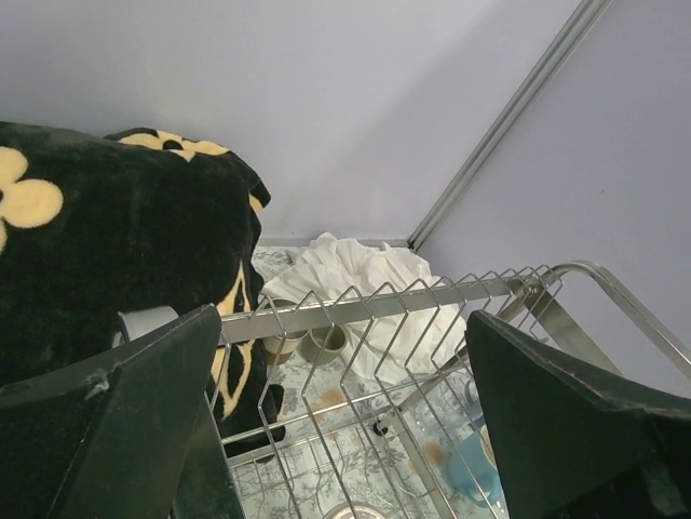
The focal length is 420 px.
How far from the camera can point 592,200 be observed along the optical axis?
0.762 m

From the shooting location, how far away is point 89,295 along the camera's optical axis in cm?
35.6

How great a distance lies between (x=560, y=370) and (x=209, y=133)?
641 millimetres

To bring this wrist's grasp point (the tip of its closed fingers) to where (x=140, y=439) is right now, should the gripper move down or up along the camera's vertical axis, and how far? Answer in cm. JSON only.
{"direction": "down", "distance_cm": 2.1}

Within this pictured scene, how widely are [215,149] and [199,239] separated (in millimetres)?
213

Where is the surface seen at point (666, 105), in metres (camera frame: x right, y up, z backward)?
(0.507, 0.255, -0.662)

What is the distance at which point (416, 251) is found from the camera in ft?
3.691

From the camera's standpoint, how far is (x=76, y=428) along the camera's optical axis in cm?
7.3

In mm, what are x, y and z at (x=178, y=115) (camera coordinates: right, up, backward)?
(-241, 213, -591)

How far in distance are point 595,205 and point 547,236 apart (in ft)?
0.343

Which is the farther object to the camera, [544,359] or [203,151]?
[203,151]

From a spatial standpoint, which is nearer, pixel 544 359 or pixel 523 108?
pixel 544 359

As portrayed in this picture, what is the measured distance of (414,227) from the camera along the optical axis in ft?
3.538

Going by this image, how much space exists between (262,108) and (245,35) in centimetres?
11.2

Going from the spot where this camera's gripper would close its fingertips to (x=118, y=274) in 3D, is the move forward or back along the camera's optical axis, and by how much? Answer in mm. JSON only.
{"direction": "forward", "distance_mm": 225}

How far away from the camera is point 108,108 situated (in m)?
0.544

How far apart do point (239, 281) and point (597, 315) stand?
25.68 inches

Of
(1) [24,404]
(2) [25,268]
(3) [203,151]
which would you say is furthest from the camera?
(3) [203,151]

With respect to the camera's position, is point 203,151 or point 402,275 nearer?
point 203,151

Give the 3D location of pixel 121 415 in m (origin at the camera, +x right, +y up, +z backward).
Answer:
(-0.048, -0.031, -0.087)

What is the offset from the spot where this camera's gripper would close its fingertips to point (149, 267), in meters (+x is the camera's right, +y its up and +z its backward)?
(-0.184, 0.017, -0.245)

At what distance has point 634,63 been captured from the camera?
2.278ft

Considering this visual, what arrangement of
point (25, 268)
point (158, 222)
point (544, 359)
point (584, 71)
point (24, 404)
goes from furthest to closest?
1. point (584, 71)
2. point (158, 222)
3. point (25, 268)
4. point (544, 359)
5. point (24, 404)

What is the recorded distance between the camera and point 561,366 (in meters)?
0.093

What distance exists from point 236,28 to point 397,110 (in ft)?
1.053

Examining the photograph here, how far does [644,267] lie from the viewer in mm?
701

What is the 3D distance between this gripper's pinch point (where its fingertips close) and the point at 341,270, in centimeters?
66.5
